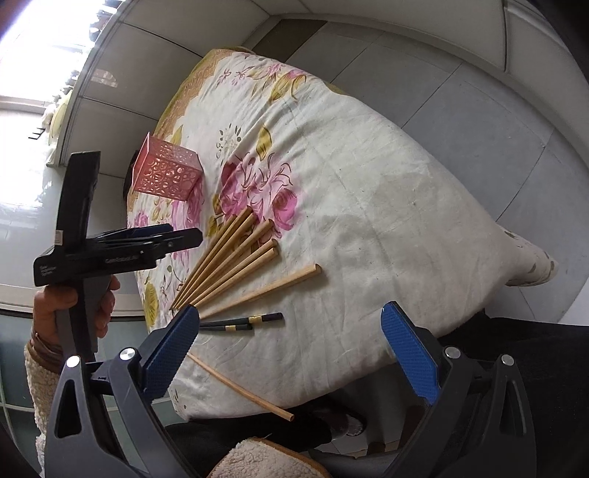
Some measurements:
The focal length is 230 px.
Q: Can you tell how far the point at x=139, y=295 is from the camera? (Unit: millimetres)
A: 590
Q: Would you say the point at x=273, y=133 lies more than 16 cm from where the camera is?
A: yep
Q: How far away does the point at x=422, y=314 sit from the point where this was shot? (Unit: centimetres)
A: 12.8
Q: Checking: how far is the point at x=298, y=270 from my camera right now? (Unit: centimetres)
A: 19.7
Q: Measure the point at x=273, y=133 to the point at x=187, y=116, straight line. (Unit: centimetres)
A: 32.8
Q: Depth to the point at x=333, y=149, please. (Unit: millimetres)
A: 185
